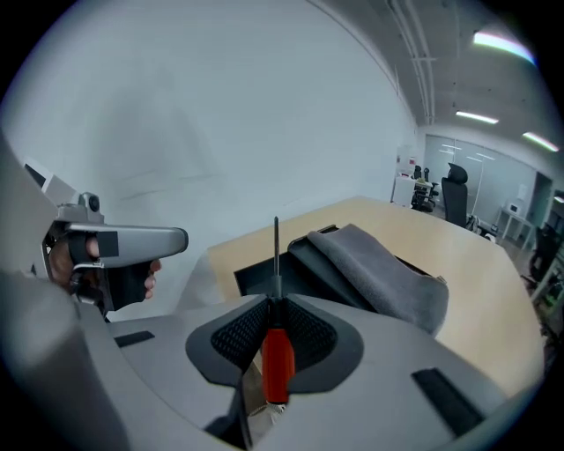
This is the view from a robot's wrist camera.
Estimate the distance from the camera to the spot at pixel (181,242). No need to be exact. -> 9 cm
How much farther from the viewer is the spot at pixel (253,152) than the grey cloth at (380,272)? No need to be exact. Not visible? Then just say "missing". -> 23 cm
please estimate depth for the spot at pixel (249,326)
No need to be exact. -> 7 cm
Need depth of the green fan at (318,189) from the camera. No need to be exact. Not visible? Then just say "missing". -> missing
